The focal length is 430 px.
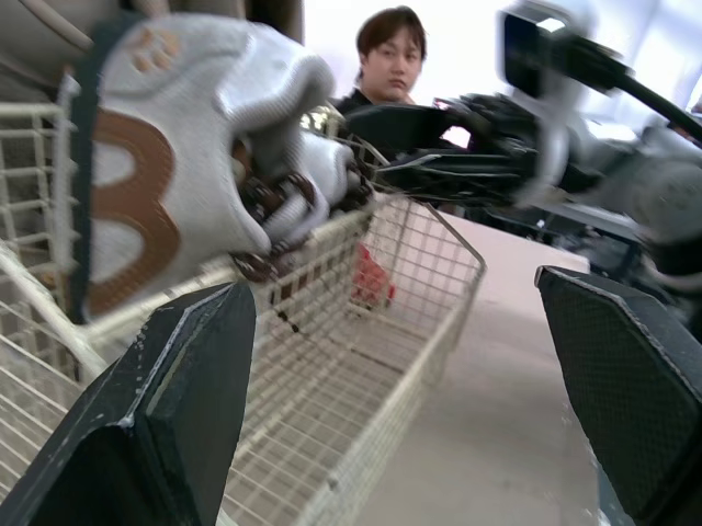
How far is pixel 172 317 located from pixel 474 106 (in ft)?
0.78

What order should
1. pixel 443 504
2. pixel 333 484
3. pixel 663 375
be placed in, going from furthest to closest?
1. pixel 443 504
2. pixel 333 484
3. pixel 663 375

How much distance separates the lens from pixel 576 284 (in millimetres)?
83

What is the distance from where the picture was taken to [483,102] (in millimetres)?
263

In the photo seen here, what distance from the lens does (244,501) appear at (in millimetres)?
210

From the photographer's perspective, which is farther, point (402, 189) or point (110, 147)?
point (402, 189)

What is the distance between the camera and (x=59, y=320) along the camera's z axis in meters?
0.12

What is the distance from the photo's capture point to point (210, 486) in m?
0.07

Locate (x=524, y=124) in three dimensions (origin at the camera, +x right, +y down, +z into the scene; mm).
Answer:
(99, -78, 251)

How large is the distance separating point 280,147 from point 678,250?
0.29 m

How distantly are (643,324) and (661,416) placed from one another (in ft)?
0.04

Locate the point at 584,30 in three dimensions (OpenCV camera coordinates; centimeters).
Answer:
(11.8, -11.7, 22.0)

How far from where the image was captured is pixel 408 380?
171 mm

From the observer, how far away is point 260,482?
8.73 inches

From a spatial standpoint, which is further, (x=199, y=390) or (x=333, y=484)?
(x=333, y=484)

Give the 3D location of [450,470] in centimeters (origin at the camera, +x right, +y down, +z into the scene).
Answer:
(5.7, 12.1, 25.0)

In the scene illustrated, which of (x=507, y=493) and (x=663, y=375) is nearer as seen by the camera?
(x=663, y=375)

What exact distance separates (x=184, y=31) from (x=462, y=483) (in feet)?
0.83

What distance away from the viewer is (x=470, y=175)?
0.791ft

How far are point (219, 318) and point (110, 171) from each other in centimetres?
9.4

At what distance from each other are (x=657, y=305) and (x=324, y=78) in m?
0.12

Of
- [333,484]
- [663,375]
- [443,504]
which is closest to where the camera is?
[663,375]

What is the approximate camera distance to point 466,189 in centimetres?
24.9
